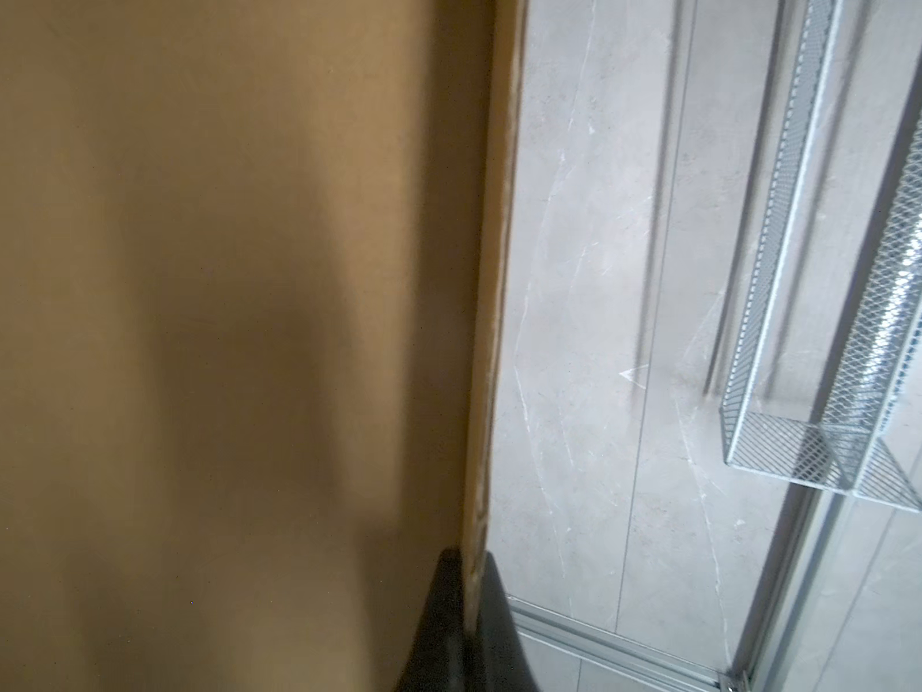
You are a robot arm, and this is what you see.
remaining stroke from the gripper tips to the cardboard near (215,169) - 0.031 m
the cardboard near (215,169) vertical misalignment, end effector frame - up: 0.082 m
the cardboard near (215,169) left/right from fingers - left: 0.059 m
